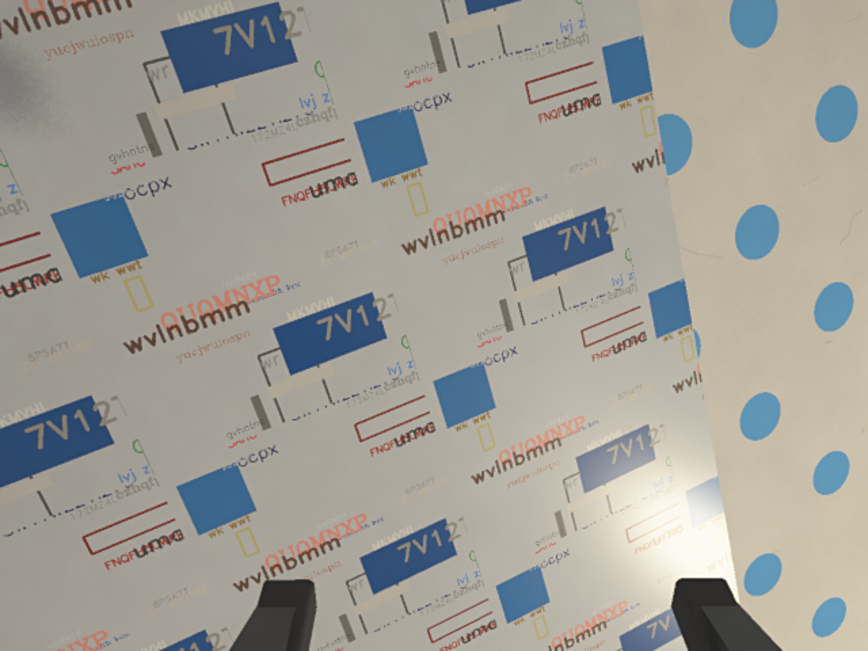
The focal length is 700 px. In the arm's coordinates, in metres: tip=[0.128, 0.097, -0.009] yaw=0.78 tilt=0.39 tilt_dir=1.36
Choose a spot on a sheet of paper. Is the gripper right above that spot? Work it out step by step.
Sheet of paper: at (343, 328)
Going straight down, the gripper lands at: (385, 440)
Error right in the picture ≈ -0.010 m
Error up in the picture ≈ 0.031 m
Picture right, in the arm's axes = (cos(yaw), sin(yaw)) = (cos(0.78), sin(0.78)) = (0.711, 0.703)
Picture up, in the arm's axes = (-sin(yaw), cos(yaw)) = (-0.703, 0.711)
Move = error right · picture right + error up · picture up = -0.010 · (0.711, 0.703) + 0.031 · (-0.703, 0.711) = (-0.029, 0.015) m
Goal = tip + move = (0.128, 0.097) + (-0.029, 0.015) = (0.099, 0.112) m
Distance to move = √((-0.029)² + 0.015²) = 0.033 m
Lined up (within 0.02 m)? 0.033 ≥ 0.02, so no
